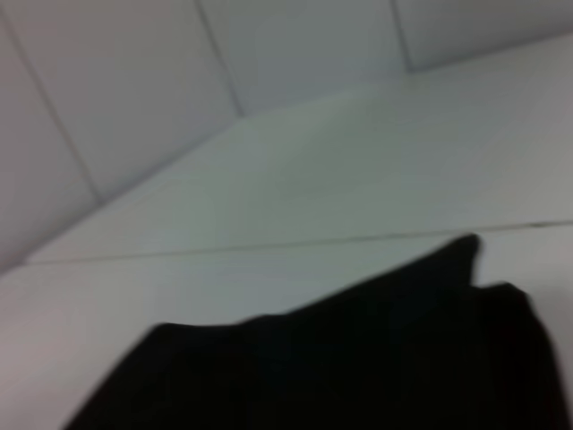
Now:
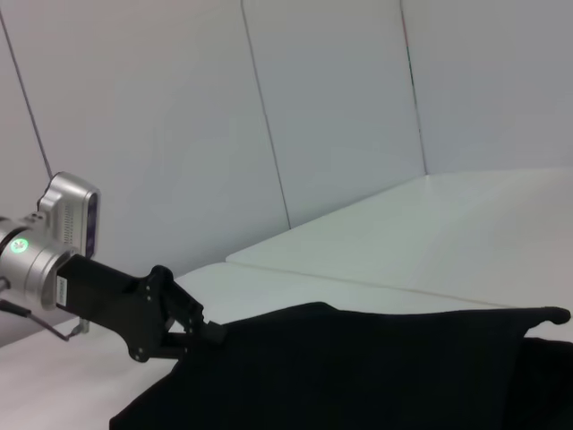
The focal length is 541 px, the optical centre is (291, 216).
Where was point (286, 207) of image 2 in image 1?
[90, 184]
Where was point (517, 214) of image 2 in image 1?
[324, 142]
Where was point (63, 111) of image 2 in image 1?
out of view
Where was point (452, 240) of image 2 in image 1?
[266, 183]
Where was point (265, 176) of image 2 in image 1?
[53, 155]
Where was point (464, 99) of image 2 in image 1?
[257, 32]
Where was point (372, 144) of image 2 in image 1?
[173, 95]
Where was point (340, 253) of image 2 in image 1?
[154, 223]
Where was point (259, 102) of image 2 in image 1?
[21, 69]
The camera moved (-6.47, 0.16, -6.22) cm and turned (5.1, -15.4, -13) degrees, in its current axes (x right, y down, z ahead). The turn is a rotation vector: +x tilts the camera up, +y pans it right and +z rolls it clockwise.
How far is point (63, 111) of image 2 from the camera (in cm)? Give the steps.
Same point in image 1: out of view, so can't triangulate
Estimated depth ~ 81.9 cm
